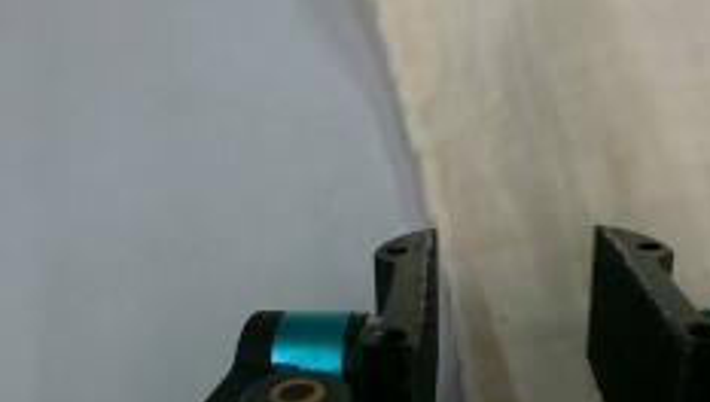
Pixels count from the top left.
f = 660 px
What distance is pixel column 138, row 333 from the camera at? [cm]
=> Depth: 12.6 cm.
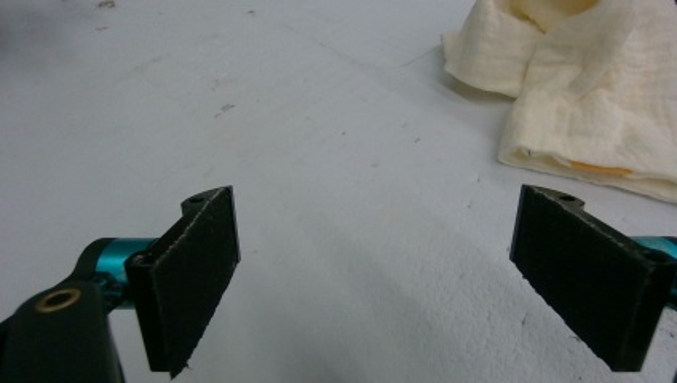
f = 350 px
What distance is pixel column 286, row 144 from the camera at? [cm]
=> Depth: 20.7 cm.
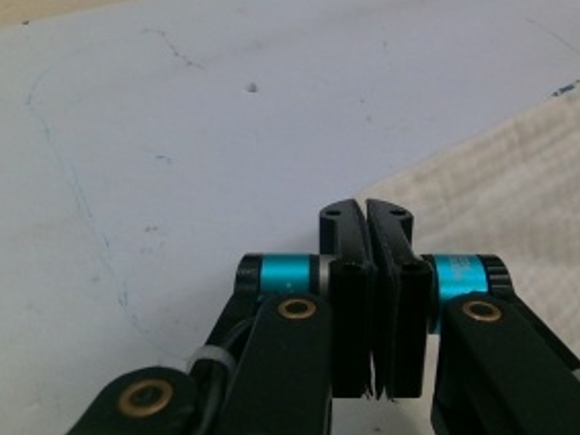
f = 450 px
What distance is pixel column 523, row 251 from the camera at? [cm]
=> Depth: 17.8 cm.
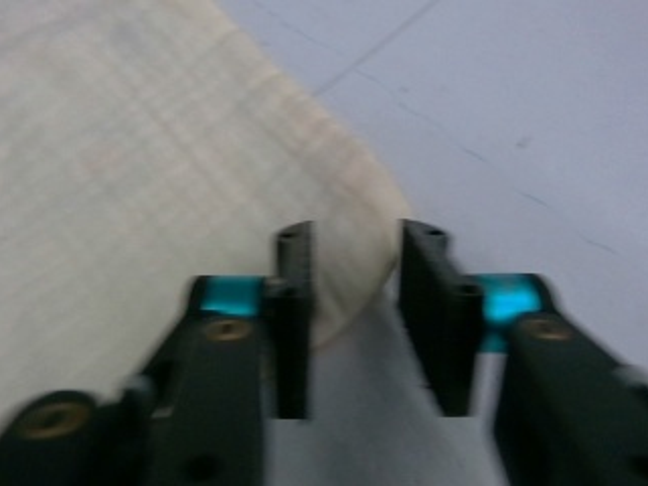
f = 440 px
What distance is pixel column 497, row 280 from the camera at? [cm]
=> Depth: 7.5 cm.
